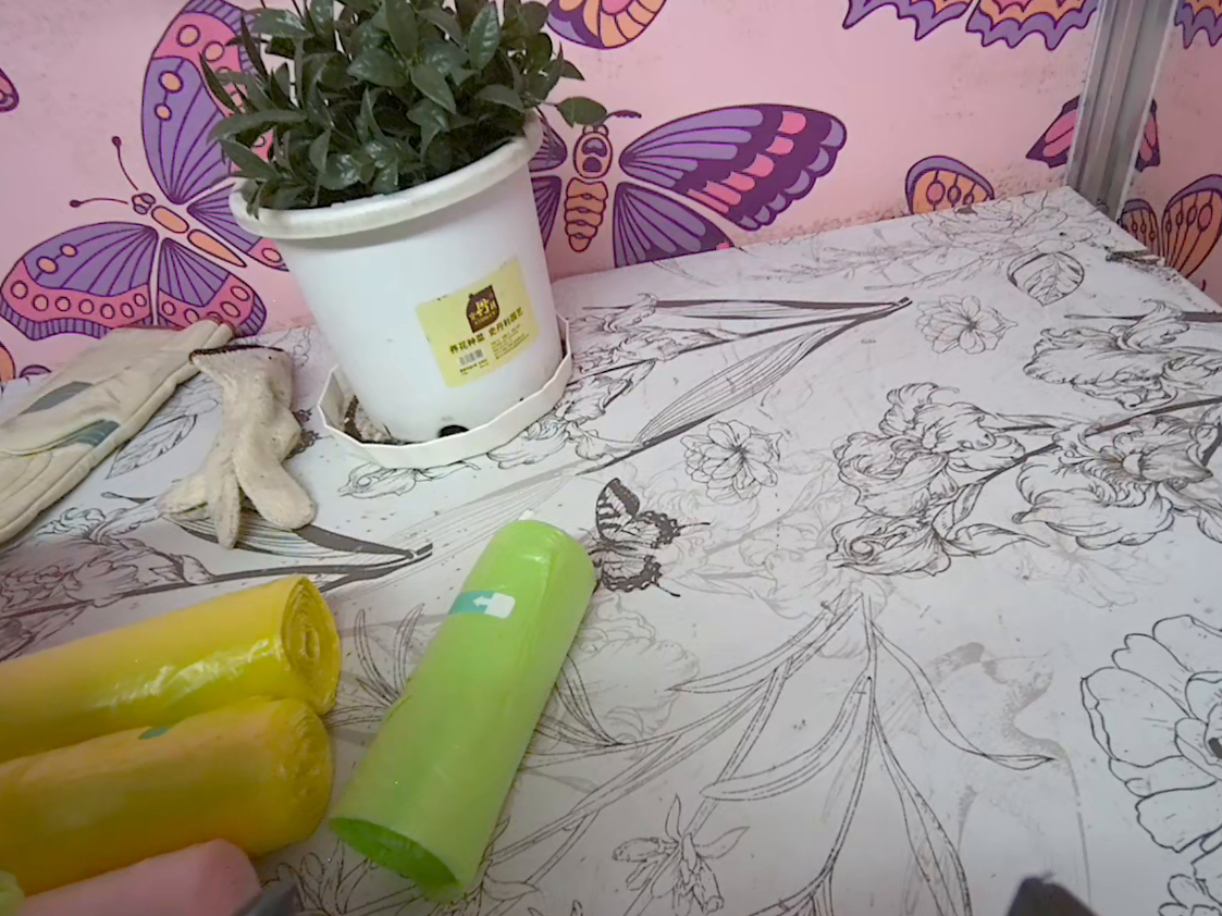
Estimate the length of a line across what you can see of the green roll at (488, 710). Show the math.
Real size: about 4.8 cm
Edges: (416, 669), (532, 735)
Apparent size = sqrt((532 - 416)^2 + (735 - 669)^2) = 133 px
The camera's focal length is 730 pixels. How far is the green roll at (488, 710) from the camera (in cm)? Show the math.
Distance = focal length * real size / apparent size = 730 * 4.8 / 133 = 26.3 cm
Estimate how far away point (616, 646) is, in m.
0.321
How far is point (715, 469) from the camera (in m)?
0.394
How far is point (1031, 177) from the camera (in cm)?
59.3
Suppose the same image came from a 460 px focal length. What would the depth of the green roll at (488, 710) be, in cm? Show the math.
Distance = focal length * real size / apparent size = 460 * 4.8 / 133 = 16.6 cm
